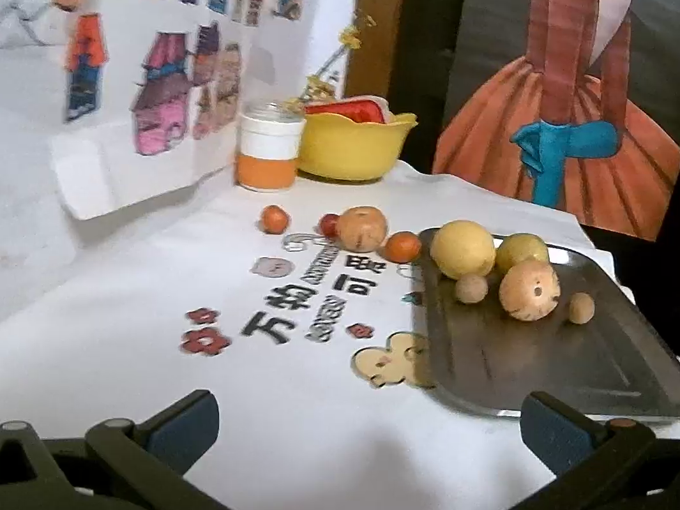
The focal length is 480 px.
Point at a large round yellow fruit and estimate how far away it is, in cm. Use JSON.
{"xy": [462, 247], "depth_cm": 40.0}
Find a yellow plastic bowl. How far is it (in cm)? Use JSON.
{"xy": [338, 147], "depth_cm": 61.0}
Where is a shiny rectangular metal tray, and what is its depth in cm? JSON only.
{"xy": [612, 366], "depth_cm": 32.2}
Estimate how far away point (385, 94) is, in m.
0.77
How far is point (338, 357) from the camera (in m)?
0.29
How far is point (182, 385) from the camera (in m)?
0.24
